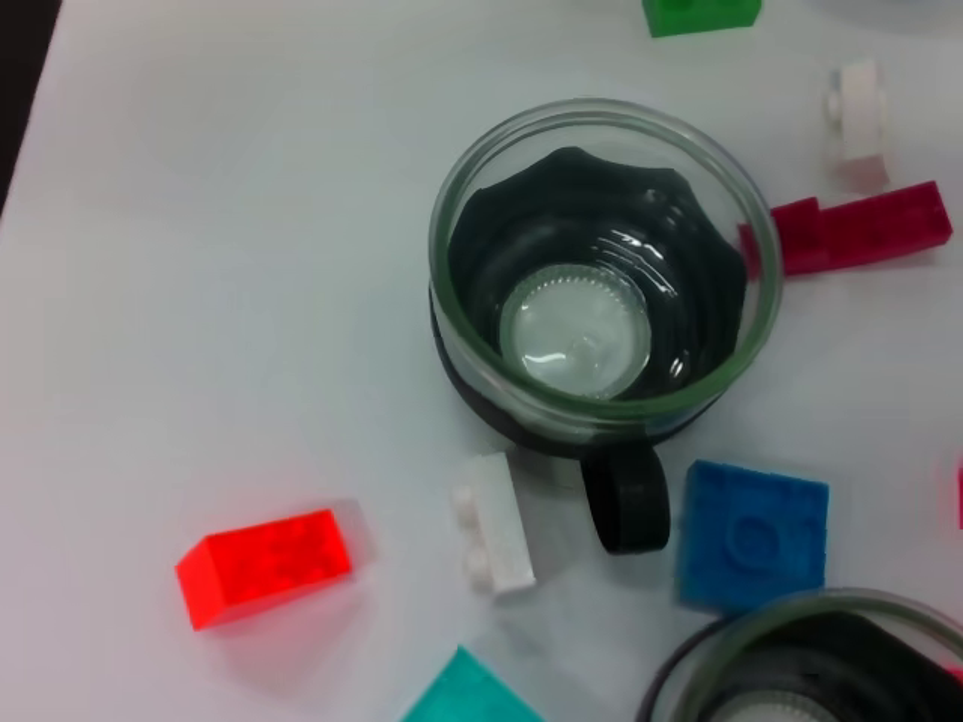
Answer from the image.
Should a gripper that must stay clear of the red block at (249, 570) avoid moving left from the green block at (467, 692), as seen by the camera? yes
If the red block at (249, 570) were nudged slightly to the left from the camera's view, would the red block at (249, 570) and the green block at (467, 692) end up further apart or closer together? further apart
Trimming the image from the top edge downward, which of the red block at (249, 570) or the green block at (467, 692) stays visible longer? the green block
